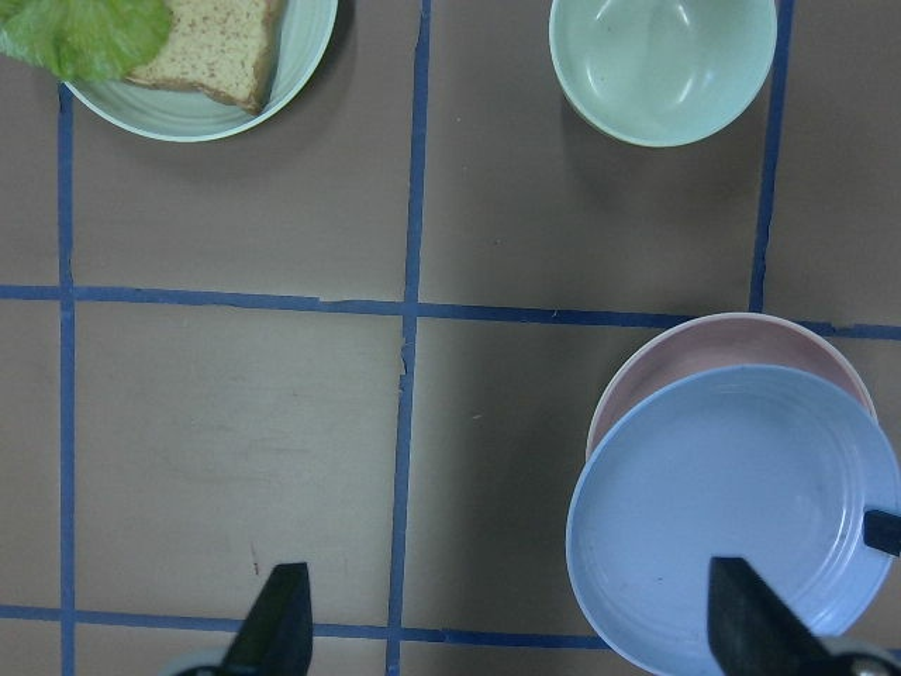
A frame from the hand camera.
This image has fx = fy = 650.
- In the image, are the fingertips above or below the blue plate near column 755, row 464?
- below
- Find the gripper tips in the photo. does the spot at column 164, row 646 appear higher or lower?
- lower
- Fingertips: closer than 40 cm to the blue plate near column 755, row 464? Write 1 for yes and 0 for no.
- 1
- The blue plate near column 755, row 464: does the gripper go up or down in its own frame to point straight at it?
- down
